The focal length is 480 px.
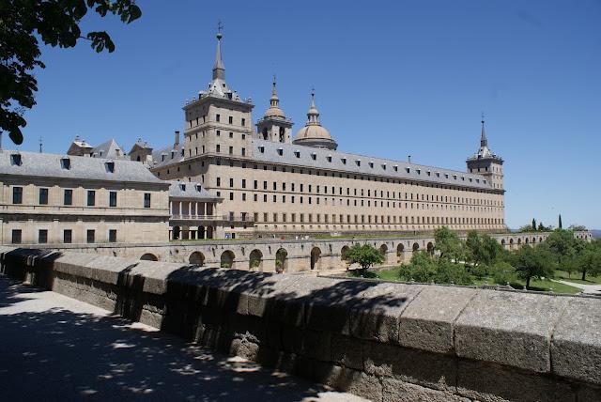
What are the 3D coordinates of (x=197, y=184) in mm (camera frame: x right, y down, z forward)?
(-14186, -2267, 66000)

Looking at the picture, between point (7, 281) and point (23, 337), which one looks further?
point (7, 281)

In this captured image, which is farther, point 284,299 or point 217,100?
point 217,100

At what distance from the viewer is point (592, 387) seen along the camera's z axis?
3.60 metres

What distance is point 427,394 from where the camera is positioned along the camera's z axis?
4473mm

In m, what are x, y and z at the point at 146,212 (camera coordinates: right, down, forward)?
(-15.80, 1.21, 49.22)

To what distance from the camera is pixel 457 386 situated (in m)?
4.31

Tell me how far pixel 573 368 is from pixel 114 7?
20.9ft

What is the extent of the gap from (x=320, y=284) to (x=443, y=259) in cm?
5773

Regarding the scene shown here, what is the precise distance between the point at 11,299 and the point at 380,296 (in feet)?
31.0

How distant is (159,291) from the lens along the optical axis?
310 inches

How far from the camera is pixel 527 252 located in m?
65.0

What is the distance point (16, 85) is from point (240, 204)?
6541 cm

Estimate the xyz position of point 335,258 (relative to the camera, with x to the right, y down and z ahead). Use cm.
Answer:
(489, 802, 6644)

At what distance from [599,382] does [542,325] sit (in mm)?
542

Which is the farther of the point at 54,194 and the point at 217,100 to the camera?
the point at 217,100

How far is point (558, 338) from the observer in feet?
12.2

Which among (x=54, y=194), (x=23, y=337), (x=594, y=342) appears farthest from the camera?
(x=54, y=194)

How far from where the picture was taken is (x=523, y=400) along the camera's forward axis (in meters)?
3.93

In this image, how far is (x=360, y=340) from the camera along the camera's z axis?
5012mm

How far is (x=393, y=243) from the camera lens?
7688 centimetres

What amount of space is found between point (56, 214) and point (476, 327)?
4670cm

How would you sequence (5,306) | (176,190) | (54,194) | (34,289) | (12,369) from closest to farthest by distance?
(12,369) → (5,306) → (34,289) → (54,194) → (176,190)
